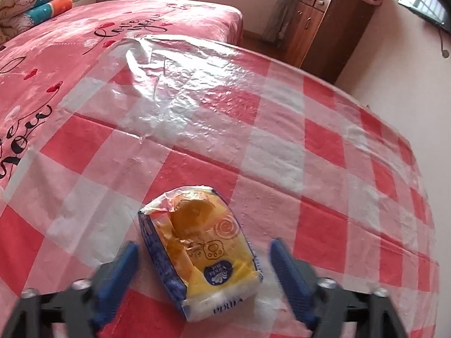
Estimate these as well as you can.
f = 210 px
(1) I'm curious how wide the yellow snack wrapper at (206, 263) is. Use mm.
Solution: Approx. 57 millimeters
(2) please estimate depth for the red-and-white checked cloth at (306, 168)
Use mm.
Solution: Approx. 175 millimeters
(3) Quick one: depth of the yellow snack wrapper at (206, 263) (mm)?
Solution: Approx. 114 millimeters
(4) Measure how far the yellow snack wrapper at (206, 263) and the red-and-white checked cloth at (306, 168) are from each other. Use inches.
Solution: Approx. 5.1 inches
